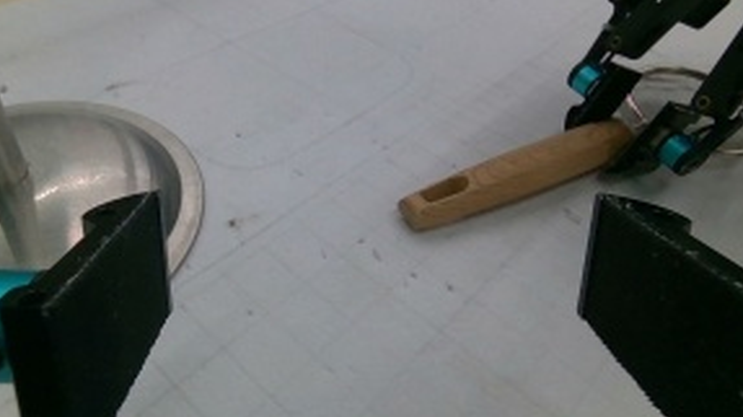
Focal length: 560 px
### Determine whether the wooden handle located at (513, 177) is narrower than 4 cm.
Yep.

### From the camera, how far is the wooden handle located at (513, 177) in centimetres?
23.8 cm.

